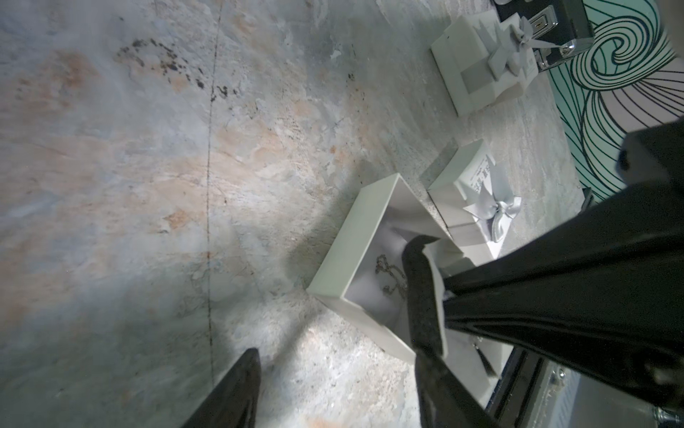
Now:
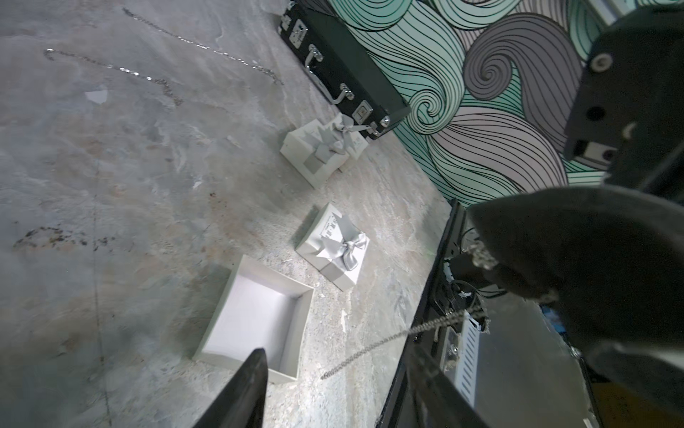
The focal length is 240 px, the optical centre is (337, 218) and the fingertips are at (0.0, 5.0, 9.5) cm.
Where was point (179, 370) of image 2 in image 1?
[289, 300]
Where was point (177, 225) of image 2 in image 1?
[308, 103]
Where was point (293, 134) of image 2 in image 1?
[468, 20]
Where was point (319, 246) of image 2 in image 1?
[467, 196]
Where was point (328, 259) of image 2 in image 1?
[474, 217]
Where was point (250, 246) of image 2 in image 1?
[382, 165]
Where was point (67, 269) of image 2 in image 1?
[178, 114]
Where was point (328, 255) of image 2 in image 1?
[476, 213]
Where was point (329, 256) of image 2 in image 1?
[476, 214]
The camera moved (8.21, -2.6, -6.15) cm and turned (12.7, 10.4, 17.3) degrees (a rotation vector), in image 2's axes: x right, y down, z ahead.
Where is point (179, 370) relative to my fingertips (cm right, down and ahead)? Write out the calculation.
Same point in image 1: (289, 300)
Lens distortion: small
Corrected for the turn = (289, 300) rotated by (-12.7, -10.4, -17.3) degrees = (274, 391)
Shift in x = 274 - 179 = 95 px
Pixels from centre = 274 - 337 = -63 px
Depth = (focal length × move right - pixels from centre × move ahead) / shift = (240 × 8.21 - (-63) × (-6.15)) / 95 = (1970.4 - 387.45) / 95 = 1582.95 / 95 = 16.7 cm
Right of the camera ≈ -11.1 cm
Down from the camera ≈ 10.0 cm
From the fingertips = (right, down, depth) - fingertips = (-11.1, 10.0, 16.7) - (0.0, 5.0, 9.5) = (-11.1, 5.0, 7.2) cm
Between the fingers? no
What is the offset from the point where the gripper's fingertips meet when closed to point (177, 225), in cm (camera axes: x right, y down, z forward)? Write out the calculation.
Same point in image 1: (308, 103)
Lens distortion: small
Corrected for the turn = (308, 103) rotated by (-12.7, -10.4, -17.3) degrees = (242, 178)
Shift in x = 242 - 177 = 65 px
Pixels from centre = 242 - 337 = -95 px
Depth = (focal length × move right - pixels from centre × move ahead) / shift = (240 × 8.21 - (-95) × (-6.15)) / 65 = (1970.4 - 584.25) / 65 = 1386.15 / 65 = 21.3 cm
Right of the camera = (x - centre x) × depth / focal length = (177 - 337) × 21.3 / 240 = -14.2 cm
Down from the camera = (y - centre y) × depth / focal length = (225 - 218) × 21.3 / 240 = 0.6 cm
From the fingertips = (right, down, depth) - fingertips = (-14.2, 0.6, 21.3) - (0.0, 5.0, 9.5) = (-14.2, -4.4, 11.8) cm
Between the fingers? no
